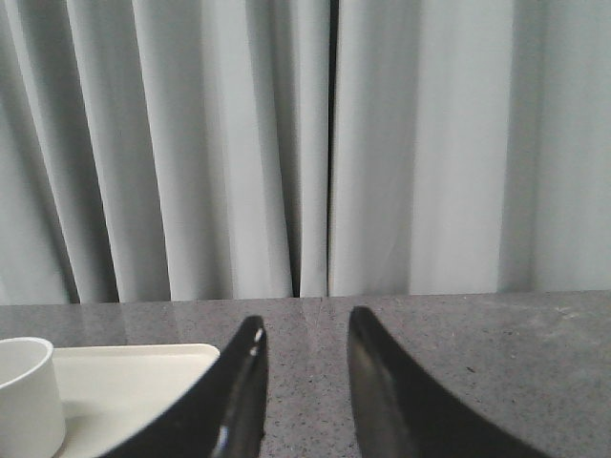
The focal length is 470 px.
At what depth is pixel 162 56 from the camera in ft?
2.047

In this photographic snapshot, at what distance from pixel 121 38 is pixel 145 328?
0.392 meters

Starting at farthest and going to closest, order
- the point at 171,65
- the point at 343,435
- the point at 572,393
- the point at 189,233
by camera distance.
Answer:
the point at 189,233, the point at 171,65, the point at 572,393, the point at 343,435

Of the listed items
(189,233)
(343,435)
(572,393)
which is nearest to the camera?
(343,435)

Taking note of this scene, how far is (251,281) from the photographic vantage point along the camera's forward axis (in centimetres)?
70.3

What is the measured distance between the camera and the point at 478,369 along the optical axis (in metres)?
0.478

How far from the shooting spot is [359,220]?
655mm

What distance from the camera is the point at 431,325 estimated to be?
0.575 meters

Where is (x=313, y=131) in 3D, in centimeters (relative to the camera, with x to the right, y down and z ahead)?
(1.5, -11.6, 62.6)

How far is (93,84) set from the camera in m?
0.641

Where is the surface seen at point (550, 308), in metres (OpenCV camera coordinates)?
(0.312, 0.114, 0.597)

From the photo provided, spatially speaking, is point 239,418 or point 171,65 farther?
point 171,65

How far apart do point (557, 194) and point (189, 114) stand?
0.516 m

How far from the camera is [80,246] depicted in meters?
0.717

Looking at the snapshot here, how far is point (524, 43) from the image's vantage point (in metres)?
0.580

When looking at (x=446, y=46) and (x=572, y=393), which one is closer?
(x=572, y=393)

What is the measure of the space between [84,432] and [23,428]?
7.5 cm

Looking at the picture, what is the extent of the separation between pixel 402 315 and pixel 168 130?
399 millimetres

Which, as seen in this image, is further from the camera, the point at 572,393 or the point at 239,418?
the point at 572,393

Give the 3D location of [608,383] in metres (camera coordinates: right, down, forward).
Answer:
(0.286, 0.154, 0.442)

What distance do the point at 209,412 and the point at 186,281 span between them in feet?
2.164

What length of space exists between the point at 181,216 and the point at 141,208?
0.075 m

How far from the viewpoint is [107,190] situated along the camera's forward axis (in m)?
0.684
